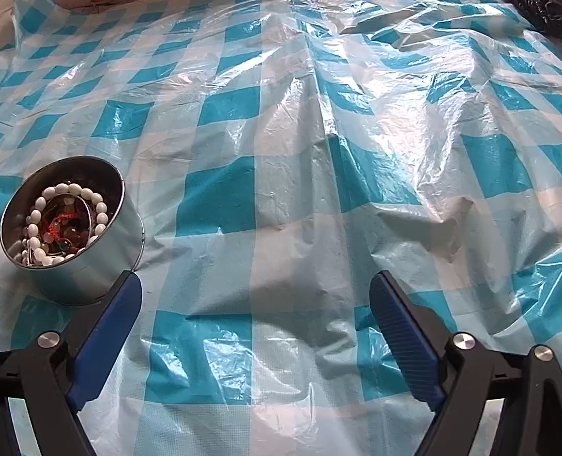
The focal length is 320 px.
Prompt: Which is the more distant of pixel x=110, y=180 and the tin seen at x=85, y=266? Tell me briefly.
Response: Pixel x=110, y=180 is the more distant one.

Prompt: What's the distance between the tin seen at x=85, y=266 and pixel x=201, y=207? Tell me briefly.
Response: Around 8.7 cm.

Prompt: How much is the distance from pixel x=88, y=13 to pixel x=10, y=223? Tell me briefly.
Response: I'd say 74.8 cm.

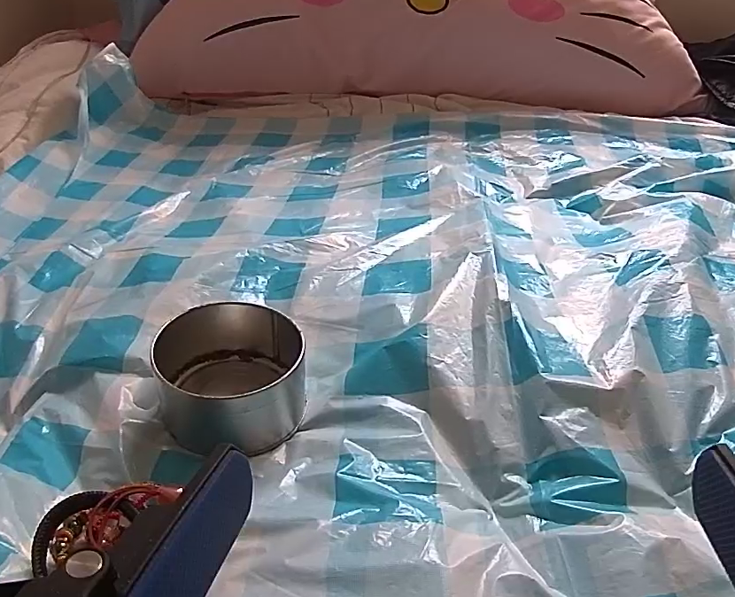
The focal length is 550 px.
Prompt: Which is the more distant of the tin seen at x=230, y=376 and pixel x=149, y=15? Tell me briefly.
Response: Pixel x=149, y=15 is the more distant one.

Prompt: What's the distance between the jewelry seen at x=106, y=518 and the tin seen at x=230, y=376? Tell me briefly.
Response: Around 15.6 cm.

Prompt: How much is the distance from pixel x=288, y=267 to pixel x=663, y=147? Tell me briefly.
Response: I'd say 64.2 cm.

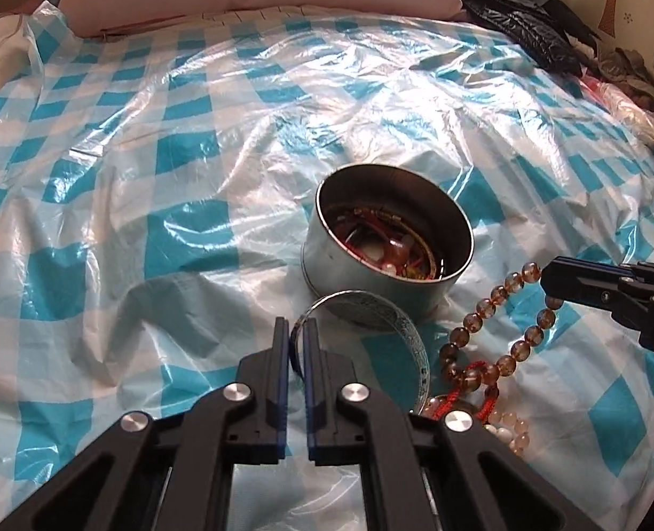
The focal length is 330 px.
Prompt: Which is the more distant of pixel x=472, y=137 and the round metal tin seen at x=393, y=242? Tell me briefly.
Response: Pixel x=472, y=137 is the more distant one.

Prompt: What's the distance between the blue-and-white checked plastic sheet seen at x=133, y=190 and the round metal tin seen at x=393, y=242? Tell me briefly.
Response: Around 19.3 cm.

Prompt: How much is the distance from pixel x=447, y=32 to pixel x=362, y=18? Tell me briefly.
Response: I'd say 22.6 cm.

